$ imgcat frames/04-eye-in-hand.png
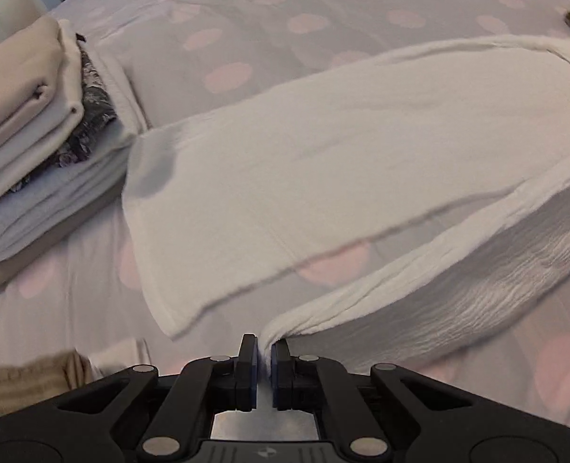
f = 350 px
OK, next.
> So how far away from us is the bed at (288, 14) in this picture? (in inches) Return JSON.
{"value_in": 20.8}
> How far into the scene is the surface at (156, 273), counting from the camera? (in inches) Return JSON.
{"value_in": 12.8}
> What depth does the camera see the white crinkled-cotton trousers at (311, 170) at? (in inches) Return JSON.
{"value_in": 14.0}
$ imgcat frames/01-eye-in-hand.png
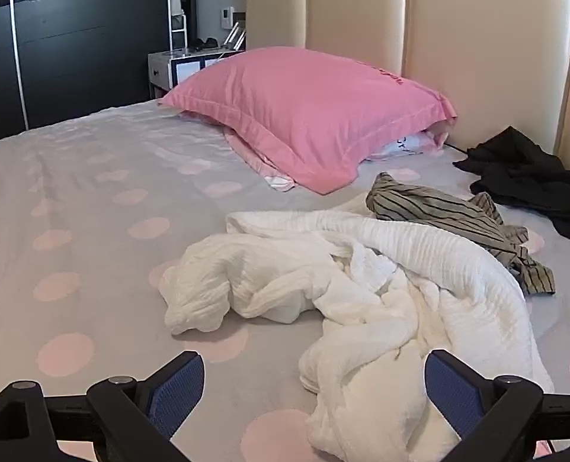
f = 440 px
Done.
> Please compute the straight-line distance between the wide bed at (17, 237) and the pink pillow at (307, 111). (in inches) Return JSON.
{"value_in": 23.7}
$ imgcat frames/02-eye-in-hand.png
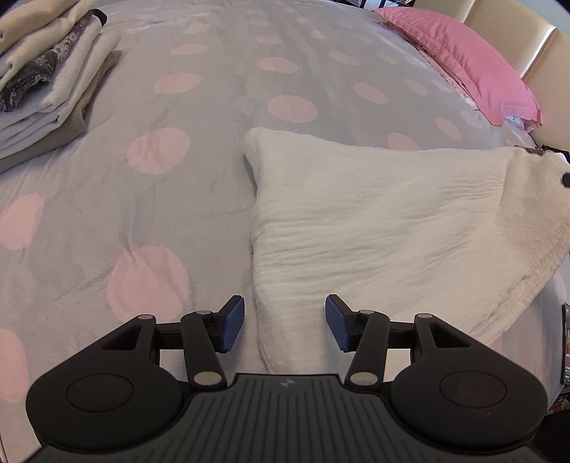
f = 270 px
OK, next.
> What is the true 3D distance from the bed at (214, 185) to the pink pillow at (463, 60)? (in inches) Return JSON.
{"value_in": 35.3}
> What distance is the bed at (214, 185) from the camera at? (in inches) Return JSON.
{"value_in": 9.2}
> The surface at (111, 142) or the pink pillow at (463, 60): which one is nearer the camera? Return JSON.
{"value": "surface at (111, 142)"}
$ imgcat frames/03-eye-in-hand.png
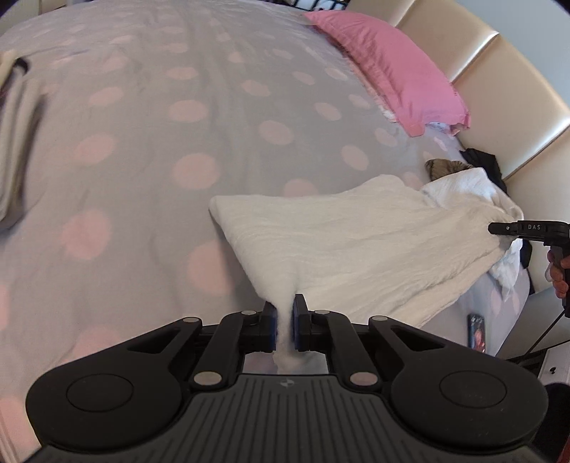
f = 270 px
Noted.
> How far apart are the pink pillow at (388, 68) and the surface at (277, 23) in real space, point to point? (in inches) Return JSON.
{"value_in": 19.1}
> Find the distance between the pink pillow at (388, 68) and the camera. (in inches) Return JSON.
{"value_in": 27.9}
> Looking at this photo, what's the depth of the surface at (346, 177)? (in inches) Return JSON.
{"value_in": 18.8}
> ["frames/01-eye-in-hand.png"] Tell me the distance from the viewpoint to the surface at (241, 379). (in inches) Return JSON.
{"value_in": 15.8}
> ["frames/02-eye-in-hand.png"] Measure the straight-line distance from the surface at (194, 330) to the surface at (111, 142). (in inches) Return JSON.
{"value_in": 10.4}
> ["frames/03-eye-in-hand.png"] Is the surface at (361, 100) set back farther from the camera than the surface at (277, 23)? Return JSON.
{"value": false}
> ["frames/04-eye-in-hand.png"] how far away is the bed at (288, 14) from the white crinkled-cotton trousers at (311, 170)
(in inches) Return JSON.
{"value_in": 14.1}
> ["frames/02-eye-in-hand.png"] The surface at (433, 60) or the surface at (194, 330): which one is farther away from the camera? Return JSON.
{"value": "surface at (433, 60)"}
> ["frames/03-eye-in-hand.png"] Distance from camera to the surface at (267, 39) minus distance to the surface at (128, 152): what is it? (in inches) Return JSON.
{"value_in": 13.7}
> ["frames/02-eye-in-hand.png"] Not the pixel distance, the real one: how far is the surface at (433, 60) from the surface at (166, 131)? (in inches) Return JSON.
{"value_in": 35.9}
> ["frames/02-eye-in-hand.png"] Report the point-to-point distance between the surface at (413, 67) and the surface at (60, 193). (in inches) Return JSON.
{"value_in": 32.2}
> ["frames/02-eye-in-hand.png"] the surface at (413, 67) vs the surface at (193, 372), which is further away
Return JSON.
{"value": "surface at (413, 67)"}
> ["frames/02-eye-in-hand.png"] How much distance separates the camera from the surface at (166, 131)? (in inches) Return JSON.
{"value_in": 10.1}
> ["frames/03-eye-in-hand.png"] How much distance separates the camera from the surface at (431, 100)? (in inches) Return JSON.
{"value_in": 27.9}
